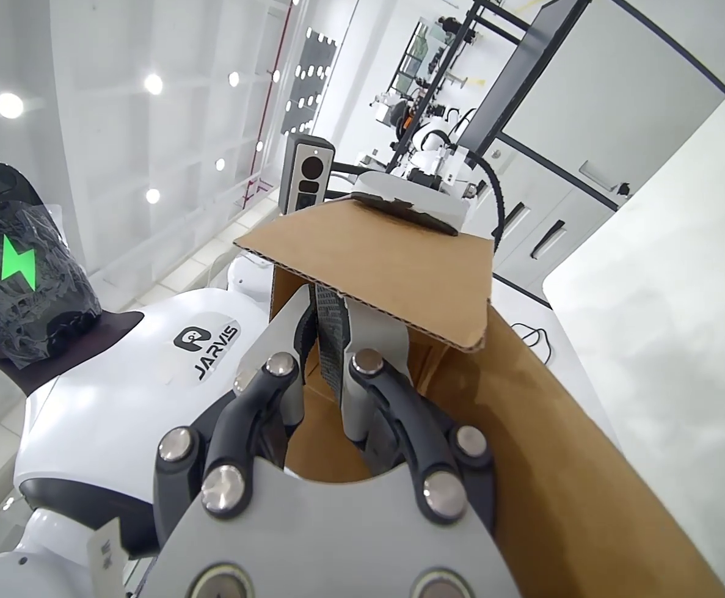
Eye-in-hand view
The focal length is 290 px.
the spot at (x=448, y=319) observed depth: 8.6 cm
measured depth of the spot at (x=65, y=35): 236.0 cm
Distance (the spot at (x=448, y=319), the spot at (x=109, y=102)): 494.6 cm
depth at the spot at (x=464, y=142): 104.3 cm
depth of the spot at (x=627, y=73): 68.2 cm
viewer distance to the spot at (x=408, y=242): 12.2 cm
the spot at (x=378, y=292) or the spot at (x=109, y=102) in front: the spot at (x=378, y=292)
